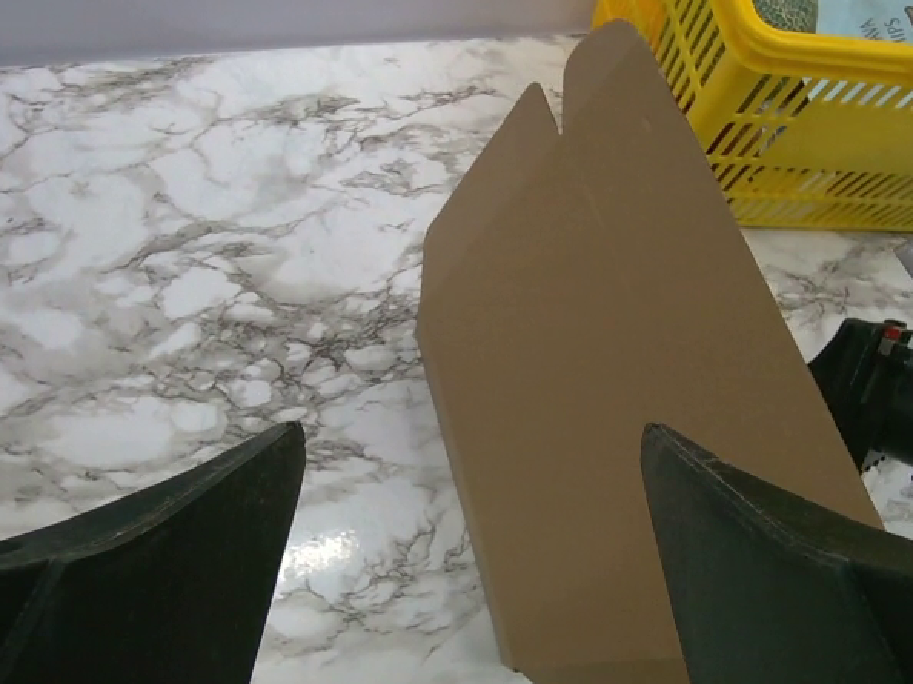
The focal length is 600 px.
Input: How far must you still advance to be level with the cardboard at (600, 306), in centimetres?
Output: 9.7
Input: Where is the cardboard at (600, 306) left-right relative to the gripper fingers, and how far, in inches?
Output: 2.0 right
